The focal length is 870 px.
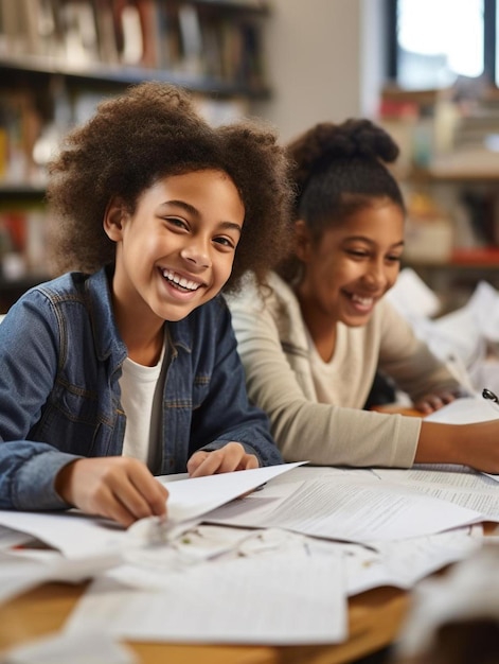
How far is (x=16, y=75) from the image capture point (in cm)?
335

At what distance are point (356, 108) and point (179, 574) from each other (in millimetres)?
3593

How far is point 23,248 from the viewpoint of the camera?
3.35m

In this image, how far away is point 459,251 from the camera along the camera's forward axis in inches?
159

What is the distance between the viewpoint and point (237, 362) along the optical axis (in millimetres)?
1260

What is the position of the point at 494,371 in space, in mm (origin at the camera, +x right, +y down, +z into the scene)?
(506, 82, 1809)

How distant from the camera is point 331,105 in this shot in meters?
4.07

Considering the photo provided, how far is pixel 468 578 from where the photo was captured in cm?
50

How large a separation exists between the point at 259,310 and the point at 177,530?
2.13 ft

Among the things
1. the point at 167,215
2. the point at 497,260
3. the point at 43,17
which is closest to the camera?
the point at 167,215

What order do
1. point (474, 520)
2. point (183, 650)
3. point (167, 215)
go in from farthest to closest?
point (167, 215) > point (474, 520) > point (183, 650)

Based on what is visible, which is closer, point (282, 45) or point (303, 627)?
point (303, 627)

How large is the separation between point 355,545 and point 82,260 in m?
0.65

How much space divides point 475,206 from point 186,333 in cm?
316

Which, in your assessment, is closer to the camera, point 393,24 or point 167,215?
point 167,215

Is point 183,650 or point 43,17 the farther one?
point 43,17

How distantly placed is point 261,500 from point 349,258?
602 millimetres

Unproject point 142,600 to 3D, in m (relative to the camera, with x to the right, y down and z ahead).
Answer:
(-0.08, 0.20, 0.65)

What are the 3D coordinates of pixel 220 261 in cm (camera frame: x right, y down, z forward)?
(-4, -9, 112)

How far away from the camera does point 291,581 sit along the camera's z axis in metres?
0.69

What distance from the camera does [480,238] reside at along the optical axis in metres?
4.09

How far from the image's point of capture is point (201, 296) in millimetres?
1140

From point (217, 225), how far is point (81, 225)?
0.24 meters
